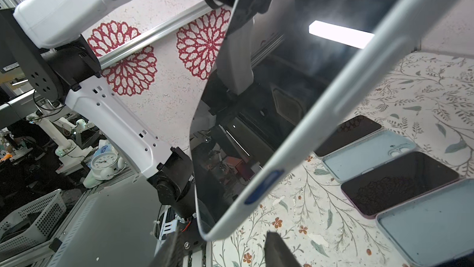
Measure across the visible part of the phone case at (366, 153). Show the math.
Actual size ≈ 15.6 cm
Opposite edges: (329, 171), (403, 136)
Size in pixels = √((403 − 329)² + (171 − 136)²) = 82 px
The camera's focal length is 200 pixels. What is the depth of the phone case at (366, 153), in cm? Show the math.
Depth = focal length × actual size ÷ size in pixels = 200 × 15.6 ÷ 82 = 38.0 cm
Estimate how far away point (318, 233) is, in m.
0.325
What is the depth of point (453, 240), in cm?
25.1
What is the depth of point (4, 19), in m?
0.269
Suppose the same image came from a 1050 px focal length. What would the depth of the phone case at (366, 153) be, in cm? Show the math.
Depth = focal length × actual size ÷ size in pixels = 1050 × 15.6 ÷ 82 = 199.8 cm
